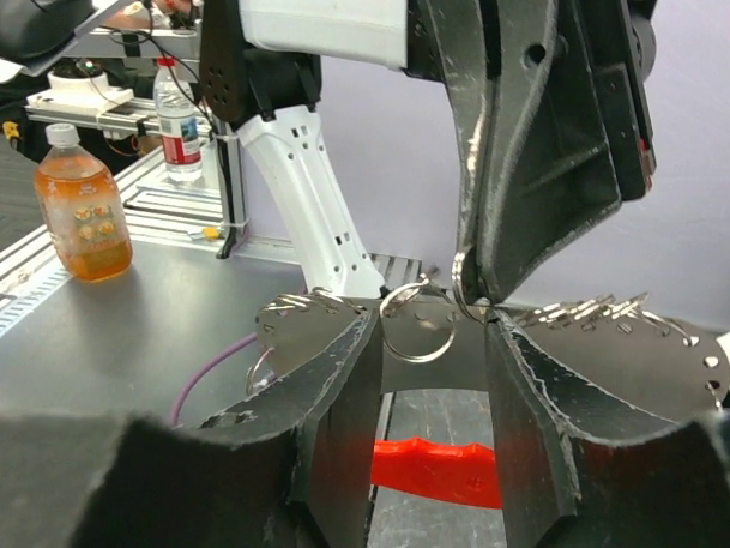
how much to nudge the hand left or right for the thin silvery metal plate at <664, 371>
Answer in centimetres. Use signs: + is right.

+6.5

